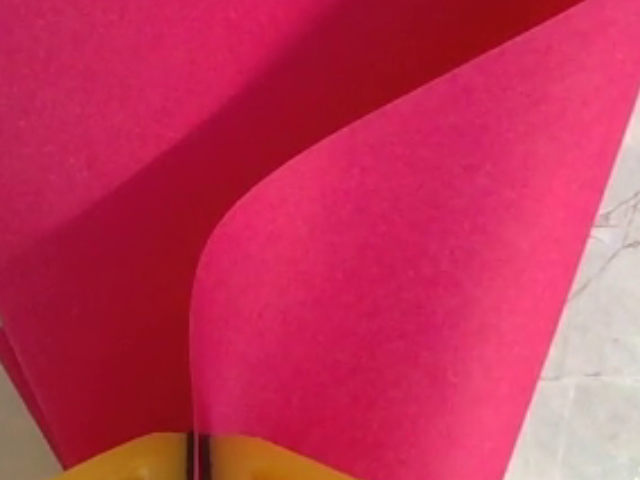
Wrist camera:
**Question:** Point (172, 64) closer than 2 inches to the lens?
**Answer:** no

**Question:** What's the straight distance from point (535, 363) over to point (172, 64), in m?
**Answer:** approximately 0.063 meters

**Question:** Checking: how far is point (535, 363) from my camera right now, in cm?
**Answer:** approximately 12.1 centimeters

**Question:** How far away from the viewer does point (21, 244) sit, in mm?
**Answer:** approximately 88 millimeters

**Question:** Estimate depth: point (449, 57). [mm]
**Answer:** approximately 105 millimeters

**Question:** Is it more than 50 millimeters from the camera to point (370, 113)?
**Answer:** yes

